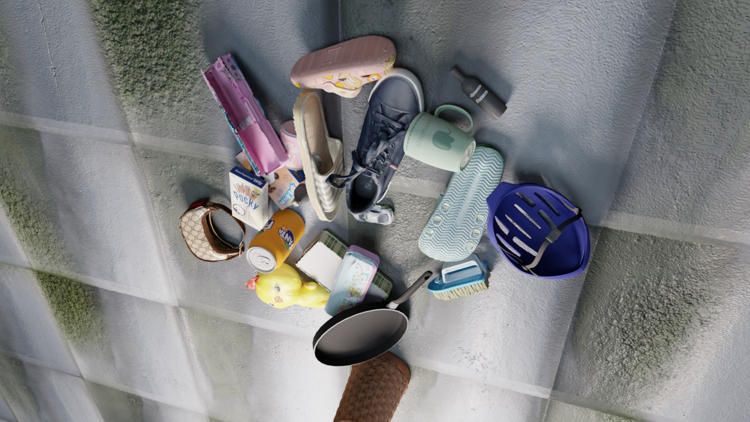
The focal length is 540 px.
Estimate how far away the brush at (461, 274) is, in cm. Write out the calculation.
Edge pixels: (427, 288), (488, 269)
Real span parallel to the image plane ≈ 13.2 cm
Span in pixels = sqrt((488 - 427)^2 + (288 - 269)^2) = 64 px
Depth = focal length * real span / span in pixels = 540 * 13.2 / 64 = 111.4 cm
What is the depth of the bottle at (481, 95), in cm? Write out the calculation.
Edge pixels: (451, 68), (503, 114)
Real span parallel to the image plane ≈ 11.6 cm
Span in pixels = sqrt((503 - 451)^2 + (114 - 68)^2) = 69 px
Depth = focal length * real span / span in pixels = 540 * 11.6 / 69 = 90.8 cm
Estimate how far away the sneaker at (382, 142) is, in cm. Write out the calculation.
Edge pixels: (414, 73), (347, 208)
Real span parallel to the image plane ≈ 27.1 cm
Span in pixels = sqrt((414 - 347)^2 + (208 - 73)^2) = 151 px
Depth = focal length * real span / span in pixels = 540 * 27.1 / 151 = 96.9 cm
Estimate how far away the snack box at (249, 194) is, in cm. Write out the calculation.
Edge pixels: (235, 166), (259, 230)
Real span parallel to the image plane ≈ 14.8 cm
Span in pixels = sqrt((259 - 235)^2 + (230 - 166)^2) = 68 px
Depth = focal length * real span / span in pixels = 540 * 14.8 / 68 = 117.5 cm
